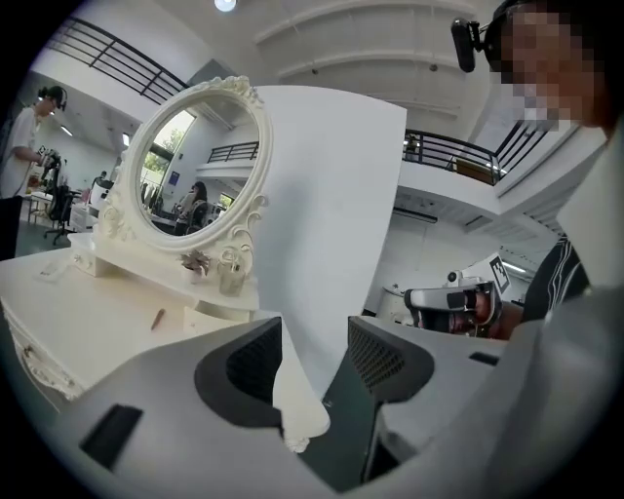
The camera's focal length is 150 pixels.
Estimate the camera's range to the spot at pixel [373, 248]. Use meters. Depth: 0.602 meters.
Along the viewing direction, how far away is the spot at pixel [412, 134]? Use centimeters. Close to 220.0 centimeters.
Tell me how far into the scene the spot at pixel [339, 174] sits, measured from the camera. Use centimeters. 70.9 centimeters or so.
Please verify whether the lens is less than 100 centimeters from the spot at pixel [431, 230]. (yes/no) no
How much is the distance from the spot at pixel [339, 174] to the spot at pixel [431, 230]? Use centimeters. Just about 331.4 centimeters.
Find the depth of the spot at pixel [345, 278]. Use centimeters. Somewhere near 62.9 centimeters.
